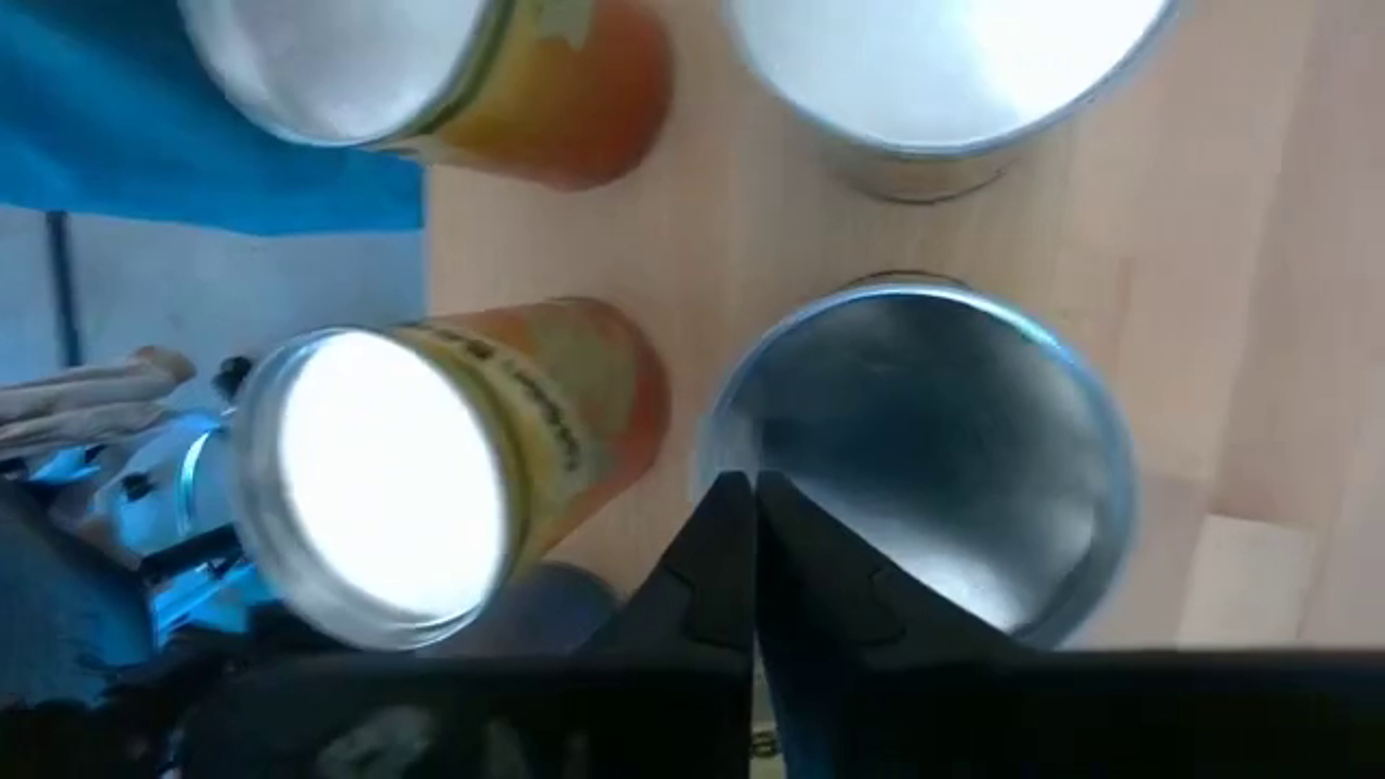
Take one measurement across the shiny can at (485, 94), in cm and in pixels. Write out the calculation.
Real size ≈ 10.8 cm
Edges: (228, 94), (669, 94)
Apparent size = 669 - 228 = 441 px
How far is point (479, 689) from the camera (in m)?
0.04
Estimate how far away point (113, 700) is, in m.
0.44
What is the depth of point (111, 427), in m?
1.15
